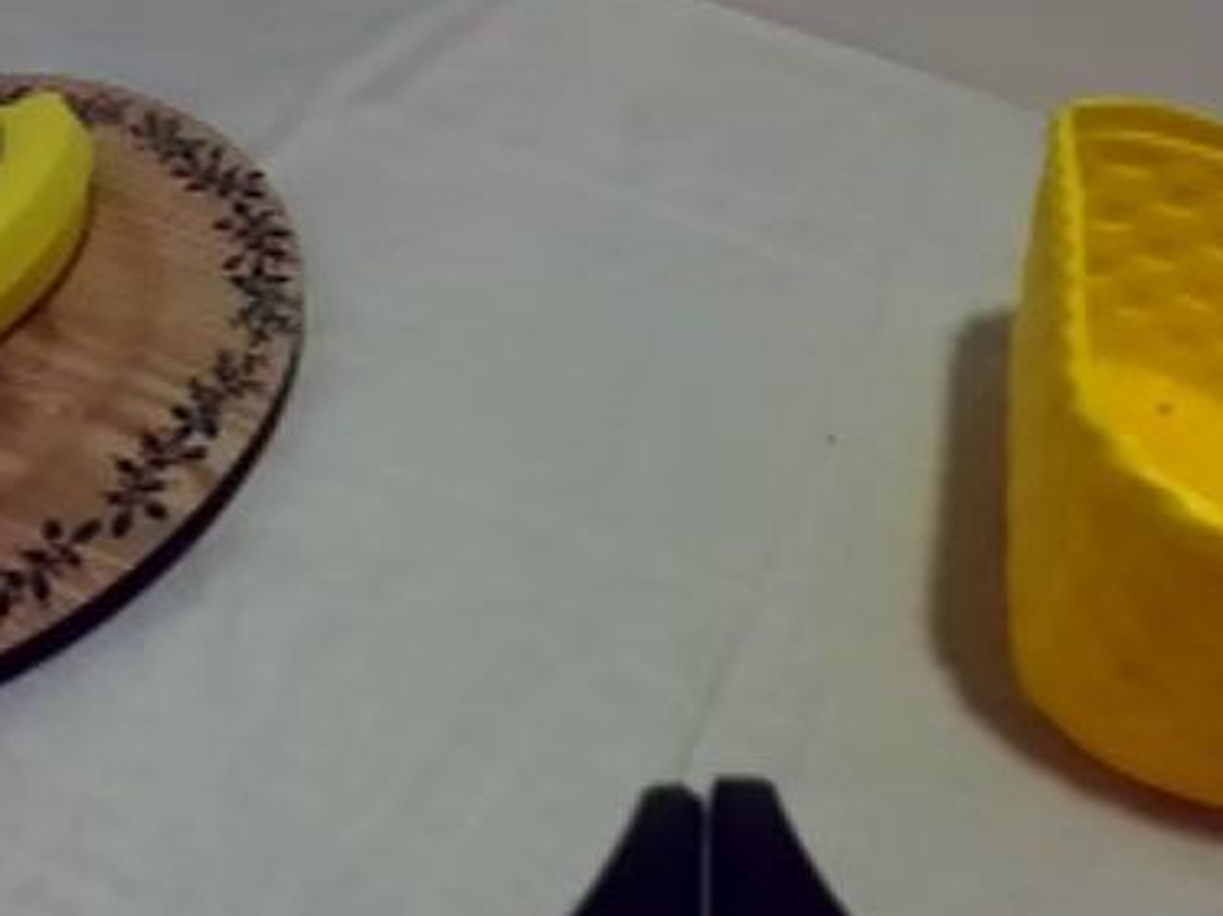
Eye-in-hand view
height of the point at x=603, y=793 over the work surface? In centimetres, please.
0.0
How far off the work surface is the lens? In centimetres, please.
25.5
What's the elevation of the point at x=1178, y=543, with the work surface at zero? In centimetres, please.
9.0
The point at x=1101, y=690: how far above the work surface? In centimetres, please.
3.4
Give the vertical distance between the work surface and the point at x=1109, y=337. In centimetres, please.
1.6
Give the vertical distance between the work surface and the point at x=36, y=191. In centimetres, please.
3.5
